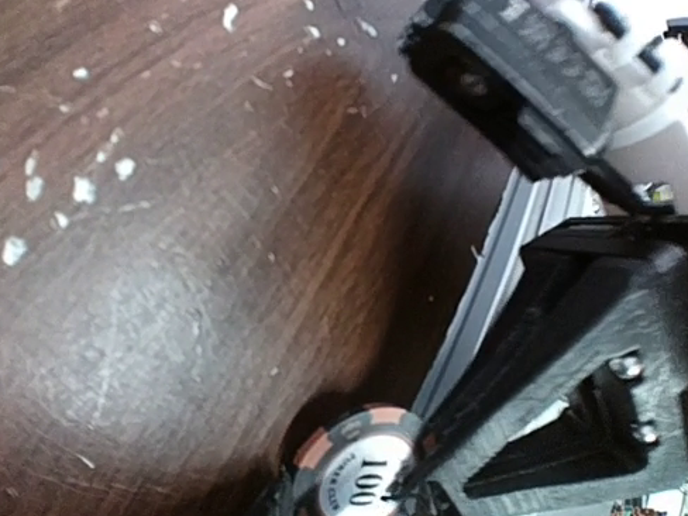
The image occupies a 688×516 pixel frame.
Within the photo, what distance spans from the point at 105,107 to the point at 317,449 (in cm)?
8.0

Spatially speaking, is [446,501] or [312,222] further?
[312,222]

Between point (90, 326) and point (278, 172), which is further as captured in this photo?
point (278, 172)

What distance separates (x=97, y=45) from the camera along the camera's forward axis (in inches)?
2.65

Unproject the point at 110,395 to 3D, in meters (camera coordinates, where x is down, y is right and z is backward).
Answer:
(0.023, -0.038, -0.070)

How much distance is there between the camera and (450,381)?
0.151 metres

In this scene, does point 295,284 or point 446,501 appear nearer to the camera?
point 446,501

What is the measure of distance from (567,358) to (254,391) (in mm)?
66

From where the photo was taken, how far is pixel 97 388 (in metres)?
0.068

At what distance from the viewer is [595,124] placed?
0.304 feet

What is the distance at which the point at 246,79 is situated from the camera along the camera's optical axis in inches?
3.59

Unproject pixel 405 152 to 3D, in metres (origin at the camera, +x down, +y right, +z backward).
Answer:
(-0.030, 0.017, -0.133)

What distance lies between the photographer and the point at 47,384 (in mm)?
62

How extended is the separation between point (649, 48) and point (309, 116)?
0.083 m

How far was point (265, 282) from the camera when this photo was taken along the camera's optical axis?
9.5 cm

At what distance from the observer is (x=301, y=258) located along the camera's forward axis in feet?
0.336

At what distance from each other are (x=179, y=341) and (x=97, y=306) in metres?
0.017
